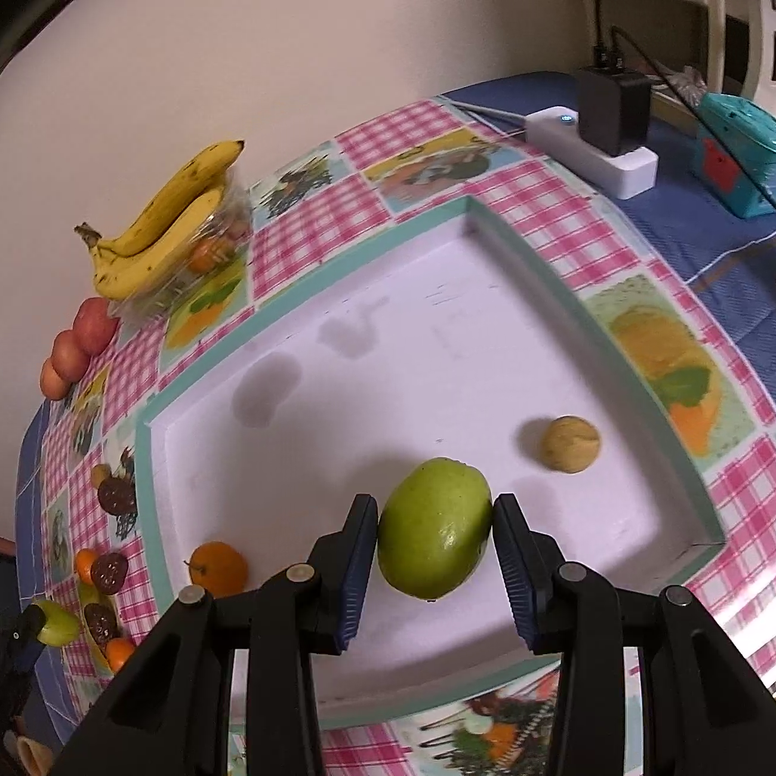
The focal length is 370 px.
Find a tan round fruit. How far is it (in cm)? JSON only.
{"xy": [570, 445], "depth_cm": 14.0}
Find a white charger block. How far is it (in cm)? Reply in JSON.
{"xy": [594, 155], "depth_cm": 19.8}
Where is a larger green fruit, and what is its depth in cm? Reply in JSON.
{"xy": [434, 529], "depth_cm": 10.6}
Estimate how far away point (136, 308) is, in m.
0.272
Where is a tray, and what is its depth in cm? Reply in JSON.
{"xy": [409, 359], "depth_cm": 19.8}
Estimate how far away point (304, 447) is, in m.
0.197
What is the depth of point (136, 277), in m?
0.248
